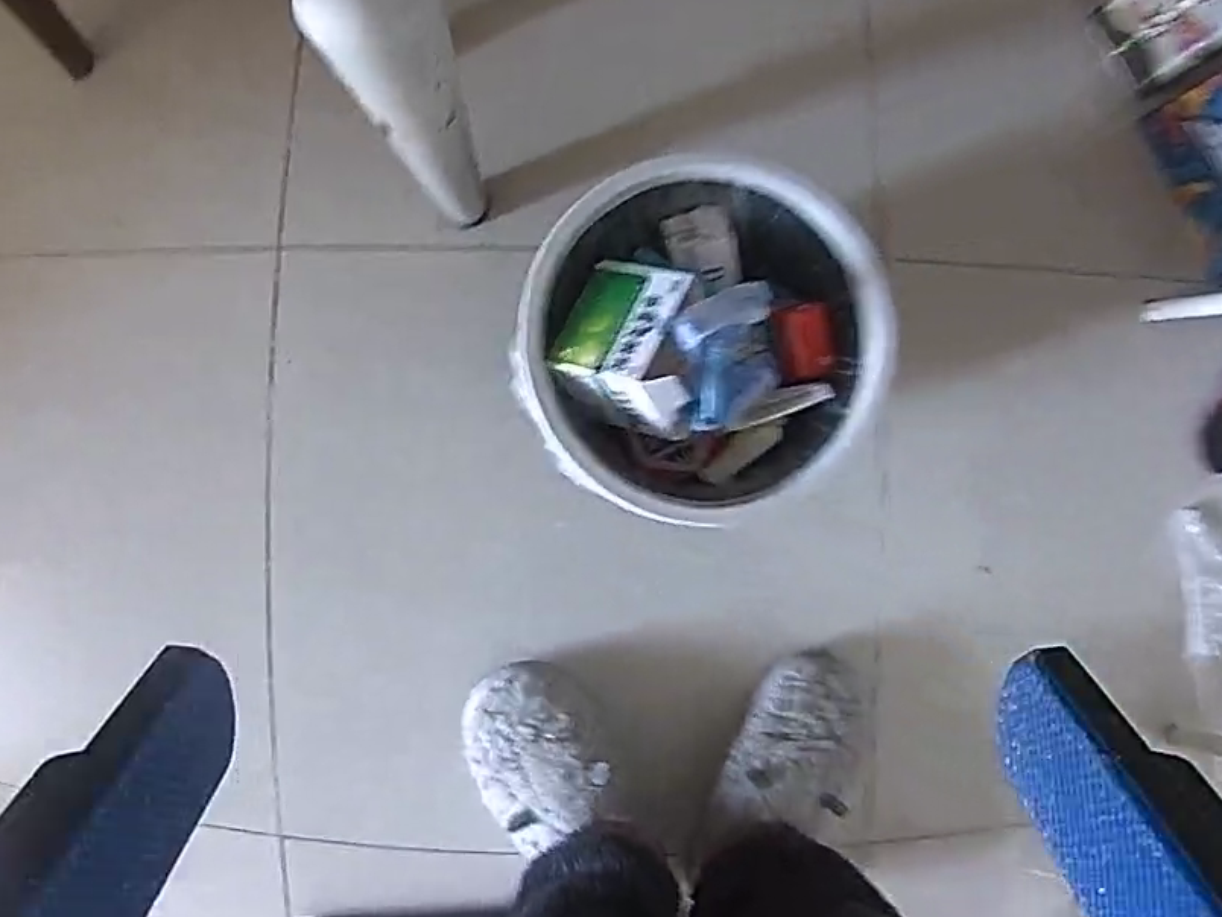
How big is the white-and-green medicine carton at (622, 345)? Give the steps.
True span ≈ 10.2 cm
Edge pixels: (615, 418), (631, 263)
Apparent span = √((631 - 615)² + (418 - 263)²) = 156 px
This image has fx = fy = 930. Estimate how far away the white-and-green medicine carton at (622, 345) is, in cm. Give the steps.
Distance from the camera = focal length × true span / apparent span = 930 × 10.2 / 156 = 60.8 cm
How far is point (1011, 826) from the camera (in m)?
0.849
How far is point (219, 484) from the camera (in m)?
0.847
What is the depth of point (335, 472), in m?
0.852
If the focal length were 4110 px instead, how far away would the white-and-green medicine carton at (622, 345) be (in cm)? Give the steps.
Distance from the camera = focal length × true span / apparent span = 4110 × 10.2 / 156 = 268.7 cm
